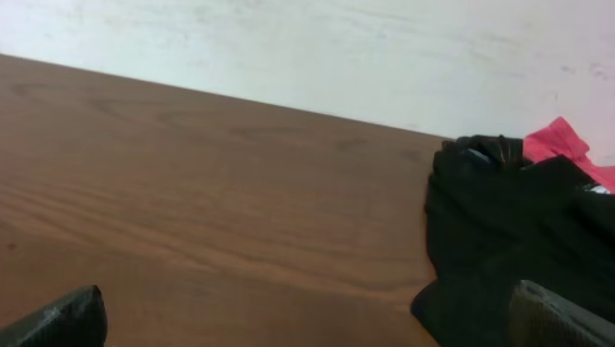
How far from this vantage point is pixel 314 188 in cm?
44.7

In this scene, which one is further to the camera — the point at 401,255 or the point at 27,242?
the point at 401,255

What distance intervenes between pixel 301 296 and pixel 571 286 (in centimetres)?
22.4

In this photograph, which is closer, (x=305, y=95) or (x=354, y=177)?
(x=354, y=177)

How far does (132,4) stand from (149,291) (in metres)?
0.445

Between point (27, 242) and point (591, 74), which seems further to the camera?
point (591, 74)

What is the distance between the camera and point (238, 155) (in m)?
0.480

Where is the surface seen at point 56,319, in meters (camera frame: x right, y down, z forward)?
(-0.048, 0.028, 0.077)

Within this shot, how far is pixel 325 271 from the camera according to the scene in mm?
343

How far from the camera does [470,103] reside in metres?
0.585

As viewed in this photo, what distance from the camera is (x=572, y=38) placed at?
529mm

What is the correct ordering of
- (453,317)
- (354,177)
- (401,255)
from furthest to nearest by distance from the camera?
1. (354,177)
2. (401,255)
3. (453,317)

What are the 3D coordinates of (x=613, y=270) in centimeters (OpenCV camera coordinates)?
(27.1, 8.6, 36.6)

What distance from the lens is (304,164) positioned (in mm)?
486

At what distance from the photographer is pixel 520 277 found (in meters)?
0.339

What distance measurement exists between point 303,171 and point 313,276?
6.31 inches

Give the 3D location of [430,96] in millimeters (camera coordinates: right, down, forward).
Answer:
(176, -110, 588)

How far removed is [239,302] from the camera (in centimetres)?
30.3

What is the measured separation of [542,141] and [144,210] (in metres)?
0.524

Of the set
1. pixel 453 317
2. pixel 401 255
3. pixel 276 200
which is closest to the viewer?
pixel 453 317

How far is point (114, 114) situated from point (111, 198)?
182 mm

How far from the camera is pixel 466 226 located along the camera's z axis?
41.2cm

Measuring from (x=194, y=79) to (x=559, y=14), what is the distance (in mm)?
504
